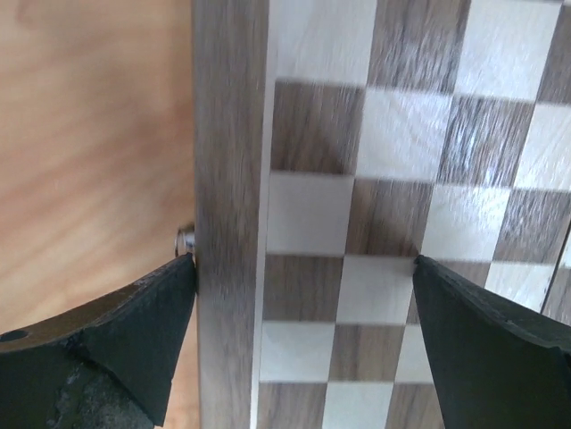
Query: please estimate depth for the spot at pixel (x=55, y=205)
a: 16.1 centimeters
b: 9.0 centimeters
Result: a
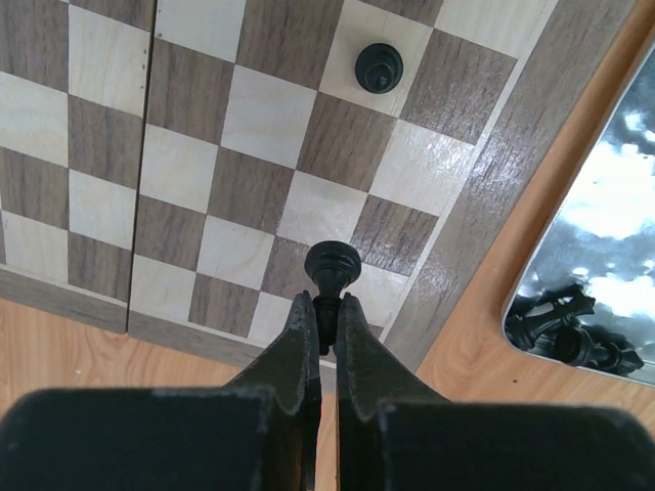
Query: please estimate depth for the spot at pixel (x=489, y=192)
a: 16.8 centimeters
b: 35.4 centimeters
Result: a
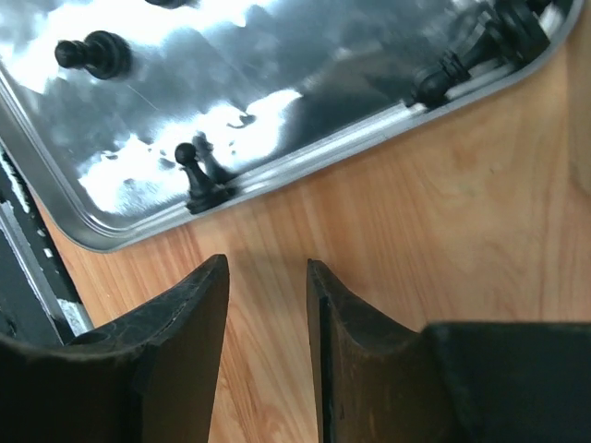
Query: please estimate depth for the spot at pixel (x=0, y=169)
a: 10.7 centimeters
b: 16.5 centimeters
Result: b
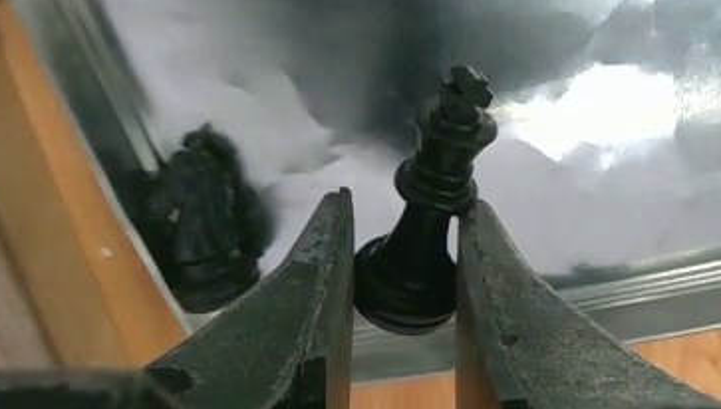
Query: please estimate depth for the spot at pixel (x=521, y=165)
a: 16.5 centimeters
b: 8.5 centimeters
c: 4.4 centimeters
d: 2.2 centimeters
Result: a
